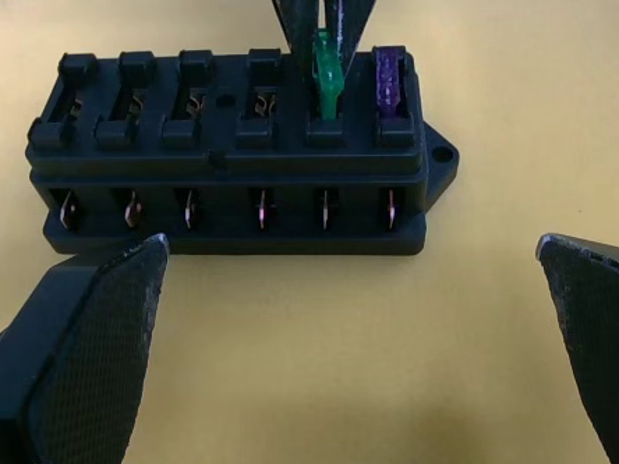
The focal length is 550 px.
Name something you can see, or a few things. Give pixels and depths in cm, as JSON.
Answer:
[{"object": "fuse box", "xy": [233, 162], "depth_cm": 11.7}, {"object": "green fuse", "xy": [325, 88], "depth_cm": 11.3}]

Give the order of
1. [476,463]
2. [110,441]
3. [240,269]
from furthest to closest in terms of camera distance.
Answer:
[240,269], [476,463], [110,441]

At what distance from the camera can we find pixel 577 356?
3.55 inches

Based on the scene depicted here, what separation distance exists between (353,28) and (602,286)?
6.9cm

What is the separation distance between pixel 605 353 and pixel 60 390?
0.075m

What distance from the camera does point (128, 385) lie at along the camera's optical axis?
0.272ft

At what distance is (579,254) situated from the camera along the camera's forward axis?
90mm

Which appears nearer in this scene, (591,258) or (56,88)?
(591,258)

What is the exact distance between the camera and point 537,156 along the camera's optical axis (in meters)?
0.145

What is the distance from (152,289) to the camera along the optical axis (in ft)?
0.317

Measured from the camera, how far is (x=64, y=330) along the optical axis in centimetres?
6.4

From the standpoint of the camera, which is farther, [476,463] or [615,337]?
[476,463]

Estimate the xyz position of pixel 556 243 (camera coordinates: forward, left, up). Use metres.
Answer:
(0.097, -0.043, -0.002)

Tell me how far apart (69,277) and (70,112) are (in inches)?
2.81

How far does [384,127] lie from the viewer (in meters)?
0.110

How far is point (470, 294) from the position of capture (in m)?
0.127

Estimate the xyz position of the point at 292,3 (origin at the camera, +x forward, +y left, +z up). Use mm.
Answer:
(110, 4, 47)

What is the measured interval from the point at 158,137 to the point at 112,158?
0.011m
